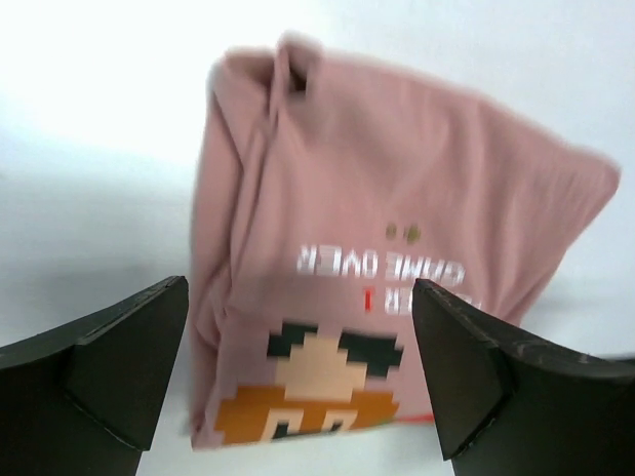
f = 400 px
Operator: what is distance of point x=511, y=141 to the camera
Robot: About 285 millimetres.
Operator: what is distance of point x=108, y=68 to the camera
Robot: About 175 millimetres.
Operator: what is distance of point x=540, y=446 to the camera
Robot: About 67 millimetres.
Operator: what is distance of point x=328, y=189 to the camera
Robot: About 232 millimetres.
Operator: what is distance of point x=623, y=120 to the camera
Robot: About 348 millimetres.
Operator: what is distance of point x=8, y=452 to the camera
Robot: About 66 millimetres.
